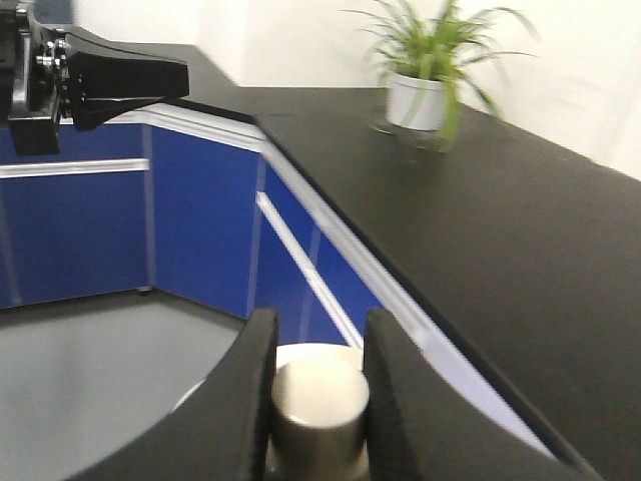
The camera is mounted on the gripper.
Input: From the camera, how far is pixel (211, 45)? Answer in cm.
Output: Roughly 171.0 cm from the viewpoint.
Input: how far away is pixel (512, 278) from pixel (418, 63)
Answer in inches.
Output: About 27.4 in.
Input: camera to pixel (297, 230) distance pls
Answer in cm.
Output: I'd say 110.5 cm.
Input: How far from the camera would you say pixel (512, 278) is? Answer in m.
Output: 0.687 m from the camera.
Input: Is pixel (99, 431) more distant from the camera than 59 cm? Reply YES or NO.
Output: YES
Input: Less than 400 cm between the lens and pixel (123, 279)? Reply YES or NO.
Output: YES
